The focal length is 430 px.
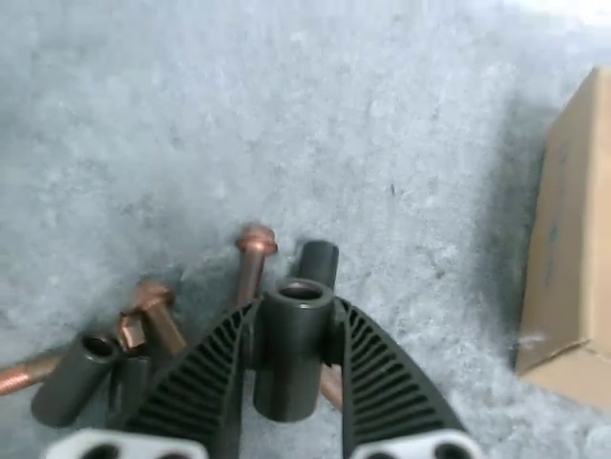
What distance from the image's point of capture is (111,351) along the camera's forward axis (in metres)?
0.162

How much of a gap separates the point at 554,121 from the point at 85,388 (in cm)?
27.7

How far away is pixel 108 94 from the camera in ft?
0.836

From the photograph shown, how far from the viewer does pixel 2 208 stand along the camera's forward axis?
21.2 centimetres

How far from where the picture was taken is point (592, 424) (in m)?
0.173

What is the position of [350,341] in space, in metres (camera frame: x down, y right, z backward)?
(0.028, 0.008, -0.106)

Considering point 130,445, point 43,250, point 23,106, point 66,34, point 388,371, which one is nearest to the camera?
point 130,445

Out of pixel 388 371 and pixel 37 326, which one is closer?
pixel 388 371

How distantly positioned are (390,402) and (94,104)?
242 millimetres

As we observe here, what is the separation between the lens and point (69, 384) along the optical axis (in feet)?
0.505

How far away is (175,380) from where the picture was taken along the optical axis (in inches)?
3.53

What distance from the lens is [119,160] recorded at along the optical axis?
0.756 ft

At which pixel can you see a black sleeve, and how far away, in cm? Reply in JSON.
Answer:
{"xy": [289, 348], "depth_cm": 11.7}

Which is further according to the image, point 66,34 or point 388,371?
point 66,34

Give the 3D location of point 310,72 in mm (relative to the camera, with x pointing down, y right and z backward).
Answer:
(-100, -4, -273)

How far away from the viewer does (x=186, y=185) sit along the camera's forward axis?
0.733 feet

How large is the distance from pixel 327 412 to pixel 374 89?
0.189 m

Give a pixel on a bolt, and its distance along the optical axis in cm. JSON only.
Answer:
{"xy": [251, 261], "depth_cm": 19.4}

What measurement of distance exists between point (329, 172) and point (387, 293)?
0.074 metres
